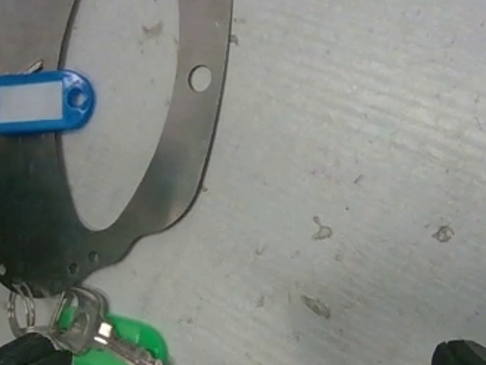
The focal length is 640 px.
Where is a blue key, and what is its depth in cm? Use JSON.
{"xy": [40, 101], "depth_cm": 24.6}
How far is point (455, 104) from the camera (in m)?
0.184
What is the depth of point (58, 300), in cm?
24.6
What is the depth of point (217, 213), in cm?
21.7
